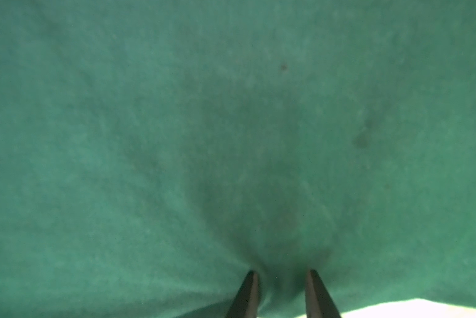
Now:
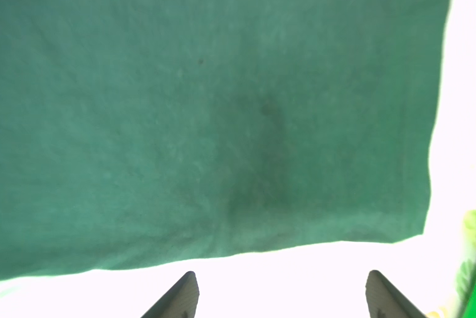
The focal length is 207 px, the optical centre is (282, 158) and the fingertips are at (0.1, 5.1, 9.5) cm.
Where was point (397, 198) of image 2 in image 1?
out of view
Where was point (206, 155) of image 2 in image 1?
[273, 197]
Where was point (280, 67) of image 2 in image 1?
[391, 82]
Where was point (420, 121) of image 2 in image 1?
out of view
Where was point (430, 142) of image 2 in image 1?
out of view
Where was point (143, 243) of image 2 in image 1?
[185, 301]
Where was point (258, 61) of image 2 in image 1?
[362, 71]
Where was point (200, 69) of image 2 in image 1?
[281, 78]
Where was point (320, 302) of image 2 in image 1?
out of view
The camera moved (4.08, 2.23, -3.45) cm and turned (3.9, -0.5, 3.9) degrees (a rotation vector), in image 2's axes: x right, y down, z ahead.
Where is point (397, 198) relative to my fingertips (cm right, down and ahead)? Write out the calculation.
In image 1: out of view, so can't triangulate
Depth ≈ 14.3 cm
Right of the camera ≈ 8.0 cm
Down from the camera ≈ 2.5 cm
From the fingertips = (right, down, depth) - fingertips = (8.0, 2.5, 14.3) - (0.1, 5.1, 9.5) = (7.9, -2.6, 4.8) cm
If I closed now, would that point be between the fingertips? no
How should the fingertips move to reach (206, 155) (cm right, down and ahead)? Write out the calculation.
In image 1: (273, 197)
Lens distortion: small
Without the rotation = (273, 197) rotated by (-3.9, 0.5, -3.9) degrees = (278, 212)
Disparity in x = 278 - 206 = 72 px
Pixels from centre = 278 - 282 = -4 px
Depth = (focal length × move right - pixels from centre × move ahead) / disparity = (207 × 4.08 - (-4) × (-3.45)) / 72 = (844.56 - 13.8) / 72 = 830.76 / 72 = 11.5 cm
Right of the camera = (x - centre x) × depth / focal length = (206 - 282) × 11.5 / 207 = -4.2 cm
Down from the camera = (y - centre y) × depth / focal length = (155 - 158) × 11.5 / 207 = -0.2 cm
From the fingertips = (right, down, depth) - fingertips = (-4.2, -0.2, 11.5) - (0.1, 5.1, 9.5) = (-4.3, -5.3, 2.0) cm
If I closed now, would that point be between the fingertips? no
